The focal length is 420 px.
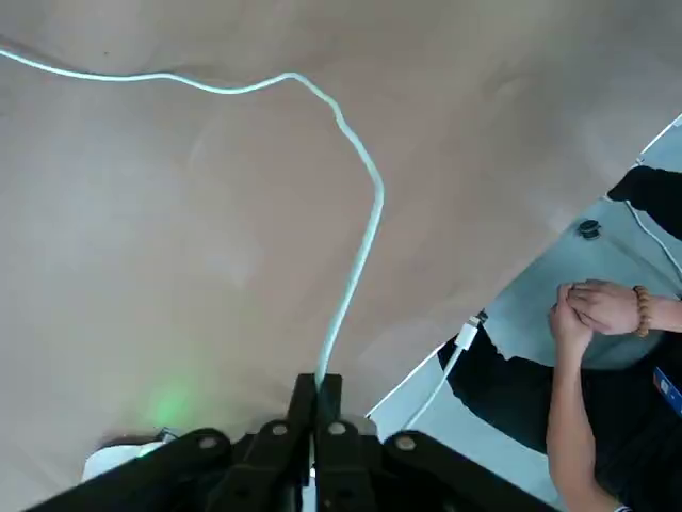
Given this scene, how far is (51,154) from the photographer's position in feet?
1.277

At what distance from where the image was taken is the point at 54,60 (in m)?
0.353

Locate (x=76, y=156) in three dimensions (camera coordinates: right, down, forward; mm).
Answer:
(-254, -101, 390)

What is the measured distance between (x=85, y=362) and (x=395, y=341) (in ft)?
1.248

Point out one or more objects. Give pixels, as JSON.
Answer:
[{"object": "white cord", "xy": [371, 229]}]

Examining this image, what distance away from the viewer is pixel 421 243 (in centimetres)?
43.4

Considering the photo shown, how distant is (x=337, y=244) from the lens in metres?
0.435

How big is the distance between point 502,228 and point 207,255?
31.1 centimetres

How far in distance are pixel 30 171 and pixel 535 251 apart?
515mm

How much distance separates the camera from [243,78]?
1.183 feet

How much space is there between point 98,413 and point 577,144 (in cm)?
64.8

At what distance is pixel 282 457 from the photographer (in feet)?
0.322

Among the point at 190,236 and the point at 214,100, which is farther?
the point at 190,236

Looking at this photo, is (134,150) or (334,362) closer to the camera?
(134,150)

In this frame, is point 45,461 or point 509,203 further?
point 45,461

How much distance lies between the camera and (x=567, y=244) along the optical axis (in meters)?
1.232

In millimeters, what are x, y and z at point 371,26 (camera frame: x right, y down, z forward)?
(24, -197, 343)

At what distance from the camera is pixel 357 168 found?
0.397m
